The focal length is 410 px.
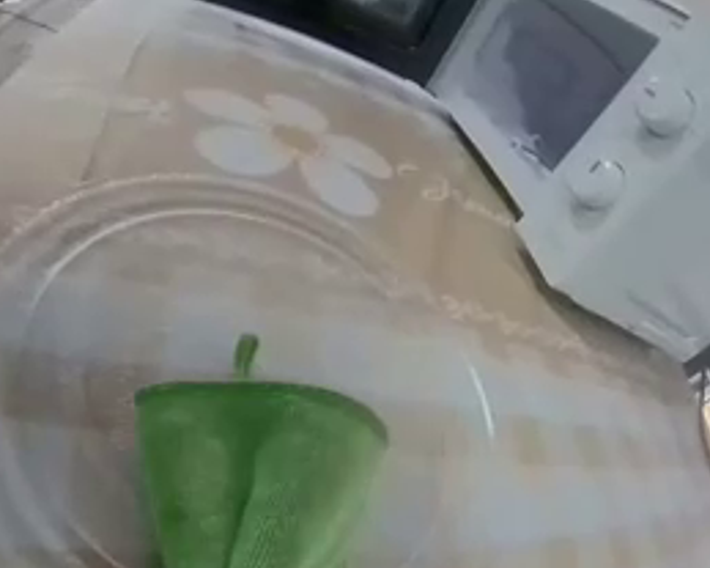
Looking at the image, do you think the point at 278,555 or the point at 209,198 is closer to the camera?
the point at 278,555

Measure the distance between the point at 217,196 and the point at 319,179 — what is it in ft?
0.30

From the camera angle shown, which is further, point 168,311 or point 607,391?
point 607,391

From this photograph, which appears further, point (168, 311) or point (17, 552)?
point (168, 311)

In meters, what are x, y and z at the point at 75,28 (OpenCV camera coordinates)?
(-0.253, -0.276, 0.345)

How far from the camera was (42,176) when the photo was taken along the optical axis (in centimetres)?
18.4

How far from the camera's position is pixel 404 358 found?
0.22 m

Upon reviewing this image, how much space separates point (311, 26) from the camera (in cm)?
56.8

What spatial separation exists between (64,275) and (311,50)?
0.54 m

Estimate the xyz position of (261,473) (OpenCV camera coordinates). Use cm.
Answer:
(-2.3, 4.9, 9.9)

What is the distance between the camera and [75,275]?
0.15 m

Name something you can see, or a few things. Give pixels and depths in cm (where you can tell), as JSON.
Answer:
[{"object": "clear glass plate", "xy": [31, 338]}, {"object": "green cloth", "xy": [248, 503], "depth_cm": 9.4}]

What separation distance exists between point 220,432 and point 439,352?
6.27 inches

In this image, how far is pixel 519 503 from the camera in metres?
0.20

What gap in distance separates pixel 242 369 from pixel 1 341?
0.10 metres

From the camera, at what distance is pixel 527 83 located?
0.66 m

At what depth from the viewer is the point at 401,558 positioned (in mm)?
141

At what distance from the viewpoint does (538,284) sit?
0.39m
